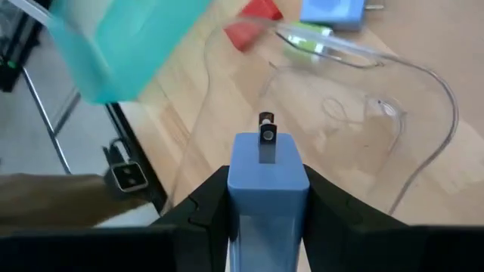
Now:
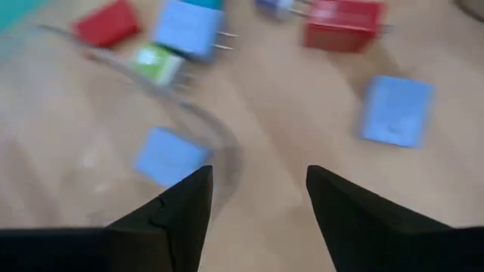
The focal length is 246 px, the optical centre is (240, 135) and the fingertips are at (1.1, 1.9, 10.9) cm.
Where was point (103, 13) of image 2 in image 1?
[252, 4]
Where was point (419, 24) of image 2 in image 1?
out of view
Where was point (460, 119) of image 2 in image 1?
out of view
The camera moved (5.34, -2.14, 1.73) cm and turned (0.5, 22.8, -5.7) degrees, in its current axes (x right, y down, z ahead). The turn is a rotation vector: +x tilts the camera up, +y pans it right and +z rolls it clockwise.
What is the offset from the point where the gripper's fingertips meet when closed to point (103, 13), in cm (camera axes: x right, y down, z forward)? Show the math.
Match in image 1: (252, 4)
Lens distortion: small
Without the rotation = (252, 4) rotated by (-0.5, -22.8, 5.7) degrees = (165, -3)
Parallax in x = 165 - 103 = 62 px
Pixels from centre = 165 - 240 = -75 px
Depth = (focal length * move right - pixels from centre * move ahead) / parallax = (246 * 5.34 - (-75) * 1.73) / 62 = (1313.64 - (-129.75)) / 62 = 1443.39 / 62 = 23.3 cm
Right of the camera ~ -13.2 cm
Down from the camera ~ -11.6 cm
From the fingertips = (right, down, depth) - fingertips = (-13.2, -11.6, 23.3) - (1.1, 1.9, 10.9) = (-14.3, -13.5, 12.4) cm
Between the fingers? no
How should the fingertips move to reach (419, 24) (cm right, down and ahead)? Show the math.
Match in image 1: out of view, so can't triangulate
Estimated depth ~ 22.5 cm
Right of the camera ~ 16.6 cm
Down from the camera ~ -10.2 cm
From the fingertips = (right, down, depth) - fingertips = (16.6, -10.2, 22.5) - (1.1, 1.9, 10.9) = (15.5, -12.1, 11.6) cm
Between the fingers? no
